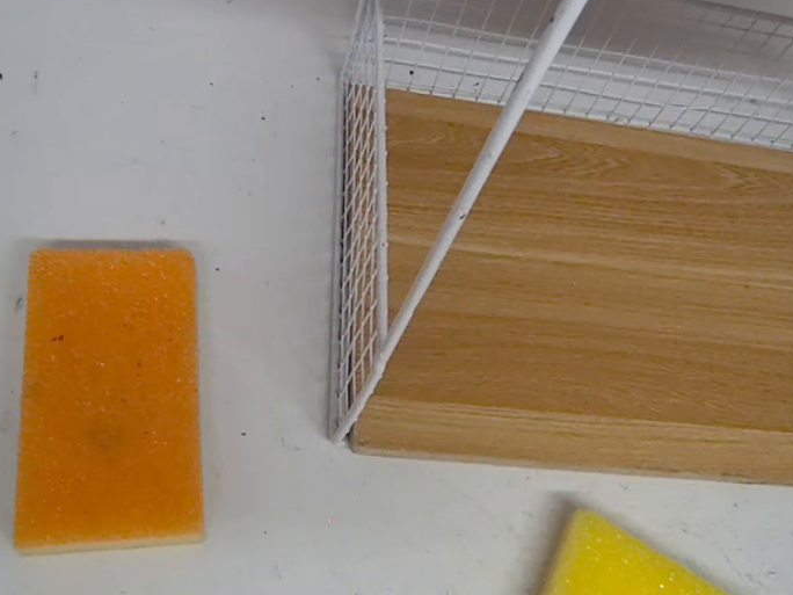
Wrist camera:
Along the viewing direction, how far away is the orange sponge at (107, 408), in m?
0.305 metres

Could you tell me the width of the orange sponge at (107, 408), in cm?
6.6 centimetres

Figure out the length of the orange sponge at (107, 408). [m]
0.116 metres

